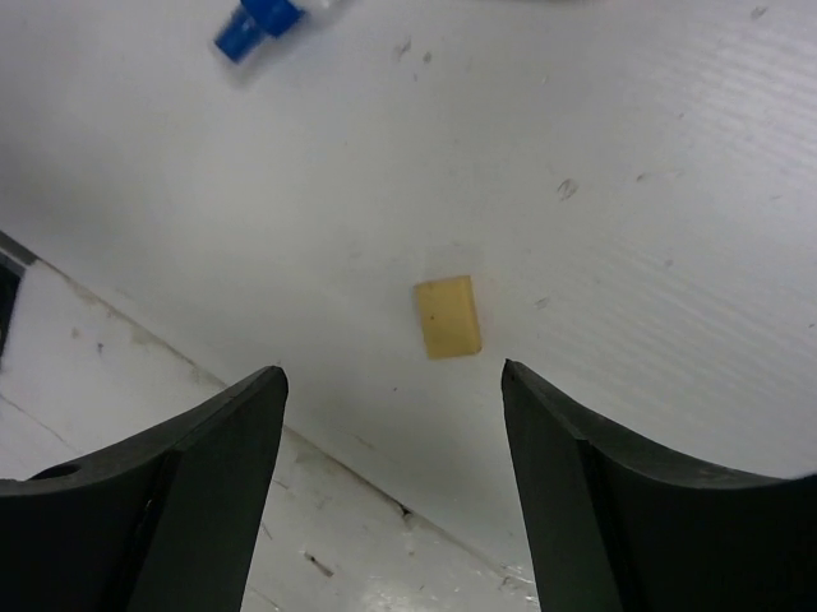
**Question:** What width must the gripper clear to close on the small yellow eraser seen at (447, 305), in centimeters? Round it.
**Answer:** 2 cm

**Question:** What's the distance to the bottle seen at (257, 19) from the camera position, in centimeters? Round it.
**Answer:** 20 cm

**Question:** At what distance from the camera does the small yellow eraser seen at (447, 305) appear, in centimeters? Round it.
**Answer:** 21 cm

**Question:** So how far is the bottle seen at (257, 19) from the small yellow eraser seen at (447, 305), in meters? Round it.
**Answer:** 0.14 m

